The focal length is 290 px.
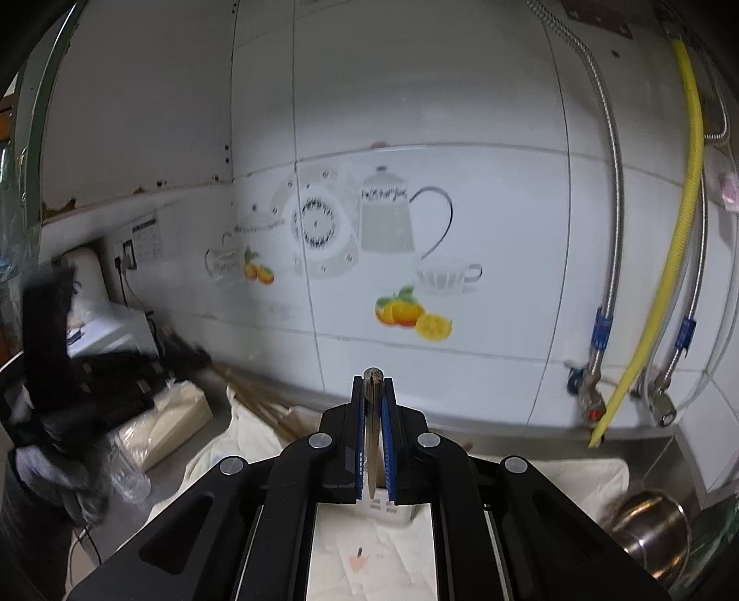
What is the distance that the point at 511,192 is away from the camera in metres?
0.253

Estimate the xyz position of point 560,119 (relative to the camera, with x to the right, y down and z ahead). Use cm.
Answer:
(20.4, -20.7, 19.5)

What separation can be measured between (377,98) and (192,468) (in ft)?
2.094

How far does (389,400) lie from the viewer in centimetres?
10.2

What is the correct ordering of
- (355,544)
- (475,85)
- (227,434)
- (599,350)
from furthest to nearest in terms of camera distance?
1. (227,434)
2. (355,544)
3. (599,350)
4. (475,85)

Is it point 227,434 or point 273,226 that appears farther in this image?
point 227,434

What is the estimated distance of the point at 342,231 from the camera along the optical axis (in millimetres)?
342

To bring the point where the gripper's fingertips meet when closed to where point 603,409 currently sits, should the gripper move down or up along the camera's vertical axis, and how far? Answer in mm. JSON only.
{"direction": "down", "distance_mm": 70}

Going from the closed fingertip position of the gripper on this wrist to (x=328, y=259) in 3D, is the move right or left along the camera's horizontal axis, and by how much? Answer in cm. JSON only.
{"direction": "left", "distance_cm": 5.5}

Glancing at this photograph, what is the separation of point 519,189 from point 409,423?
0.272 meters

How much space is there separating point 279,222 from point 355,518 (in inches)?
17.44

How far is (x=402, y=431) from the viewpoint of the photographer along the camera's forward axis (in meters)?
0.086

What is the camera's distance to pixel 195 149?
0.956 feet

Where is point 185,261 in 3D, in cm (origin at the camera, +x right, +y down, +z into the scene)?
(-37.4, -10.7, 48.4)

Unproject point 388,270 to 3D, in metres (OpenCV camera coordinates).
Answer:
(0.024, -0.053, 0.341)

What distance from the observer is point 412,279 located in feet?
1.095

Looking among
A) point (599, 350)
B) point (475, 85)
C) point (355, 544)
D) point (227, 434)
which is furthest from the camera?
point (227, 434)

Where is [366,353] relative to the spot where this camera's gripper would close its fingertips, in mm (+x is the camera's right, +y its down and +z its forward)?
(-4, 20, 272)

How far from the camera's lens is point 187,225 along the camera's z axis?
44.5 cm

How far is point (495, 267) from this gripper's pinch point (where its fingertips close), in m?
0.232

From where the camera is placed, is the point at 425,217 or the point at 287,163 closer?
the point at 425,217

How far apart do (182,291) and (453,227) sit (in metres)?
0.553

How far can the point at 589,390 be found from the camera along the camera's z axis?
0.249 m

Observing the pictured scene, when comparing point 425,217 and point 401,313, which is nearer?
point 425,217

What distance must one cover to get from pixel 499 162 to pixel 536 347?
22.1 cm

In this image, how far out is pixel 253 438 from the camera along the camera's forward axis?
0.477 meters

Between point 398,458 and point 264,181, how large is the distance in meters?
0.393
